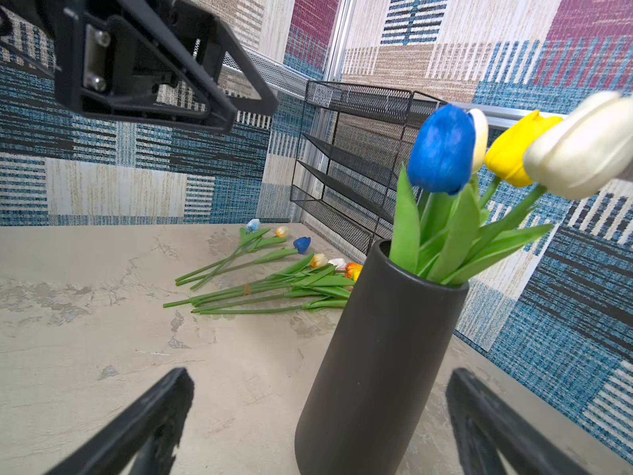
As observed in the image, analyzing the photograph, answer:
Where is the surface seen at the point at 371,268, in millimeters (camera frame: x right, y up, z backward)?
(39, -20, -190)

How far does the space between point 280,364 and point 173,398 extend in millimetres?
292

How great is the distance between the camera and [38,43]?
45.8cm

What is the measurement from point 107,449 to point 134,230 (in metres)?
0.615

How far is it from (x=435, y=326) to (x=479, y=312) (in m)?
0.447

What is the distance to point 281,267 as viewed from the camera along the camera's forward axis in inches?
23.07

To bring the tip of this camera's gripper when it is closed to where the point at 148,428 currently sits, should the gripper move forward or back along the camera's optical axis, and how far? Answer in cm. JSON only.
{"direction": "back", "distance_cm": 2.1}

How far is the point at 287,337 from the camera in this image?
1.323 feet

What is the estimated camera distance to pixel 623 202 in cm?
38.5

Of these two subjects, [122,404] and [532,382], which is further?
[532,382]

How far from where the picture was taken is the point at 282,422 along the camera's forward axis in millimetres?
291

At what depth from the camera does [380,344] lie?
7.19 inches

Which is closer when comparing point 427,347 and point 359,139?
point 427,347

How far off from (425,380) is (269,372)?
21.3cm

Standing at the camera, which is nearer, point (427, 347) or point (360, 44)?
point (427, 347)

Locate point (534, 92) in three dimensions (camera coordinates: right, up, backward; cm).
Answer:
(37.5, 23.3, -44.9)

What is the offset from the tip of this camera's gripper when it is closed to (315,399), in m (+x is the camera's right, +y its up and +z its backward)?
(-0.001, -0.083, -0.140)

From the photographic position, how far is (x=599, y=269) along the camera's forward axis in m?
0.407

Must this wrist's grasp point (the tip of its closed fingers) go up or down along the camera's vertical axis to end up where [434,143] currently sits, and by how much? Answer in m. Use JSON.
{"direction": "up", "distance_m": 0.095}

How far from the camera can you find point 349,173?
29.67 inches

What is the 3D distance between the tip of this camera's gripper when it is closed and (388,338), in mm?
98

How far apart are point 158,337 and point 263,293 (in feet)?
0.575

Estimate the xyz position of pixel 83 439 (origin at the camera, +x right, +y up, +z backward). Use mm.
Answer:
(-201, -163, -235)

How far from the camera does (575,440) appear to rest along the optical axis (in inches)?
14.69

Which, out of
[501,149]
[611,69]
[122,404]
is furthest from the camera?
[611,69]

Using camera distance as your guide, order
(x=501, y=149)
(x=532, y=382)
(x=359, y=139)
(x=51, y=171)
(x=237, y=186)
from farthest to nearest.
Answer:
(x=237, y=186)
(x=359, y=139)
(x=51, y=171)
(x=532, y=382)
(x=501, y=149)

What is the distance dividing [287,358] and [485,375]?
33.7cm
